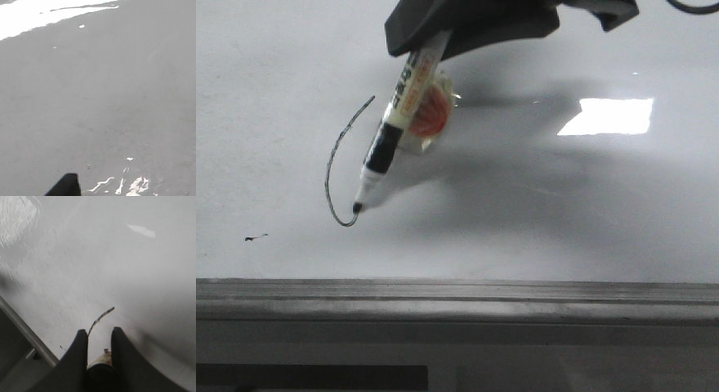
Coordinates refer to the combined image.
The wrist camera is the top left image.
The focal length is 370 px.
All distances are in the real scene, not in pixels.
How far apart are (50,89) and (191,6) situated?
0.112 metres

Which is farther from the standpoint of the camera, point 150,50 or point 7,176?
point 150,50

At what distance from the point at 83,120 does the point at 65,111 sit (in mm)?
11

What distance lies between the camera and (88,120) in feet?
0.685

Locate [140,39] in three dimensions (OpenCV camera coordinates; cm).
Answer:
(2.7, -3.6, 22.8)

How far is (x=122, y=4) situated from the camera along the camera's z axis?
230 mm

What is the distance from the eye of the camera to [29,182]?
19.4 centimetres

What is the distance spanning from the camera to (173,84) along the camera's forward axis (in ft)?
0.745

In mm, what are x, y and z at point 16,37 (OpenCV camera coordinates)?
(-43, -33, 208)

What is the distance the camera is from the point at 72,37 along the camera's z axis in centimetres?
21.7

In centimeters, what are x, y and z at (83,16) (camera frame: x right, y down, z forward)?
(-0.8, -4.8, 22.1)

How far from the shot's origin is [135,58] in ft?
0.736

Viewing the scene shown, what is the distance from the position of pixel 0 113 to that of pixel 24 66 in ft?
0.093

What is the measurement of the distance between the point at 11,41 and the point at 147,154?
97 millimetres

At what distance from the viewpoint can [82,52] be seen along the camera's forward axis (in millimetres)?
217

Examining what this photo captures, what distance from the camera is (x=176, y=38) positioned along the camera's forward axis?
0.235m

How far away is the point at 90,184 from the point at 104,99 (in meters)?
0.048

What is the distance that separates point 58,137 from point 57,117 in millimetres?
11

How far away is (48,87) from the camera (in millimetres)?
207
